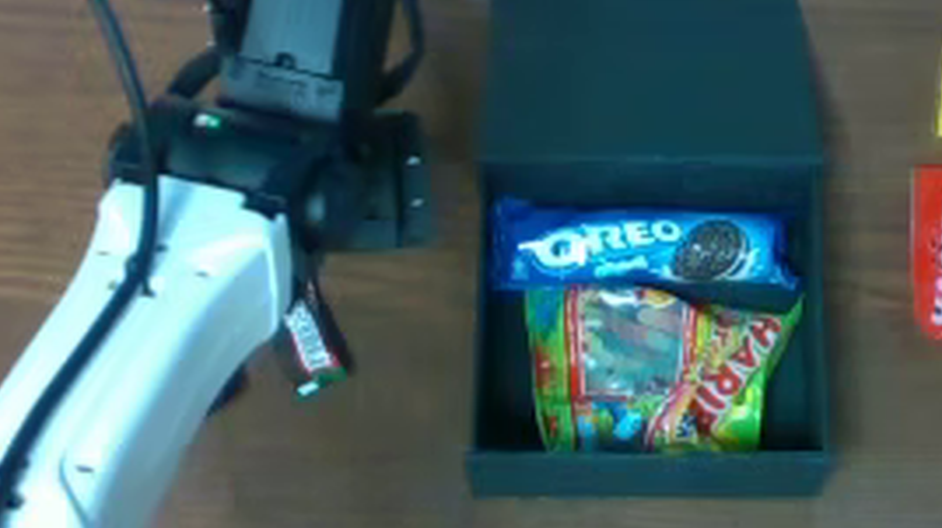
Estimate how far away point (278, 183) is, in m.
0.58
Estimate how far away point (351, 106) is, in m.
0.67
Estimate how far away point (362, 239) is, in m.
0.78
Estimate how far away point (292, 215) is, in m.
0.58
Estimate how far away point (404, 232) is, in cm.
80.4
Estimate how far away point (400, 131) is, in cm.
80.2
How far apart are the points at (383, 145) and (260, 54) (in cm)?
13.6
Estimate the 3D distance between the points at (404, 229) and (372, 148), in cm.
4.8
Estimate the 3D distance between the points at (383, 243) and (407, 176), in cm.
4.0
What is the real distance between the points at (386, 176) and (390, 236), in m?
0.03
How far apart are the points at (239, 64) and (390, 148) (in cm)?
13.9
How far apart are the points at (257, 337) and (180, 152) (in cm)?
7.3
